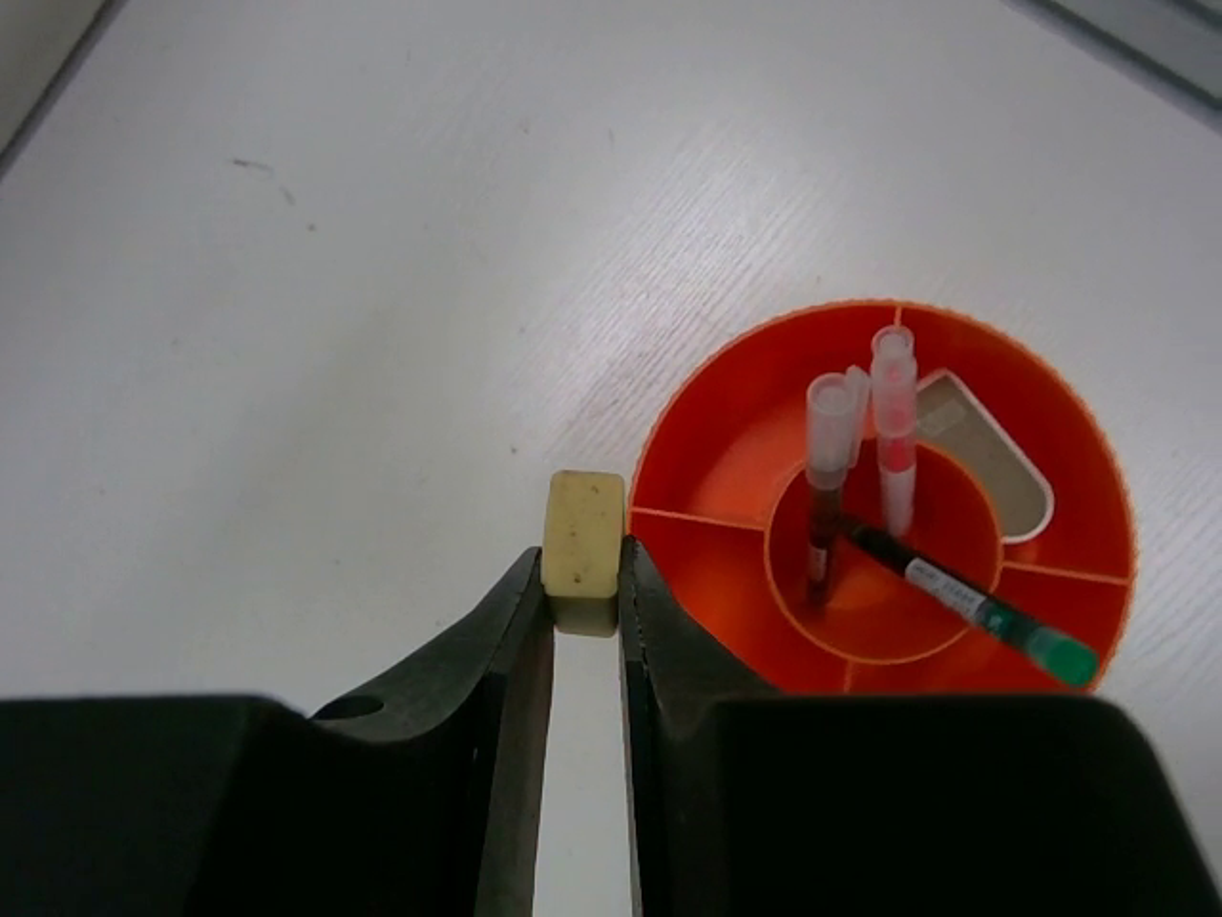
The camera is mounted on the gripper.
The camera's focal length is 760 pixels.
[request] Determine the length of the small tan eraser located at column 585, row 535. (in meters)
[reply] It's about 0.029 meters long.
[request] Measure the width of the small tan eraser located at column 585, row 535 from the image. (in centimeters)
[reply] 1.3 centimeters or so.
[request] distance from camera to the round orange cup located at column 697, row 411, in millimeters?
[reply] Looks like 252 millimeters.
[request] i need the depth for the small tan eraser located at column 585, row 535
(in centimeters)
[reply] Approximately 12.5 centimeters.
